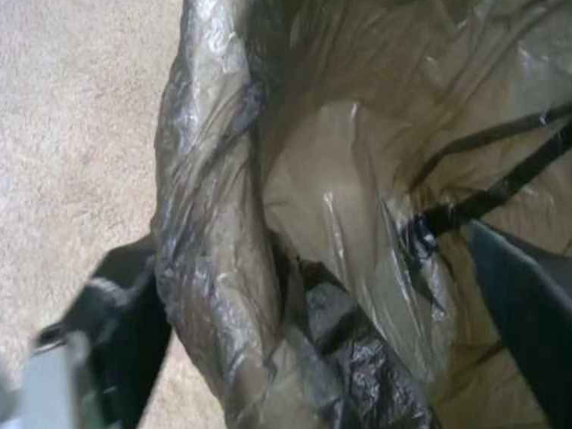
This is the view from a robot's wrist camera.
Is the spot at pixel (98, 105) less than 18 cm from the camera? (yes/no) no
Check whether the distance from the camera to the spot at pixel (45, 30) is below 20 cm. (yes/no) no
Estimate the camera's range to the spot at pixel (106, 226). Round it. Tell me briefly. The camera is 31 cm from the spot at pixel (106, 226).
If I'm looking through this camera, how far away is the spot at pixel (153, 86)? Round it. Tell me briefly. About 35 cm.
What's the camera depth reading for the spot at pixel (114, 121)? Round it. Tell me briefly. 33 cm from the camera.
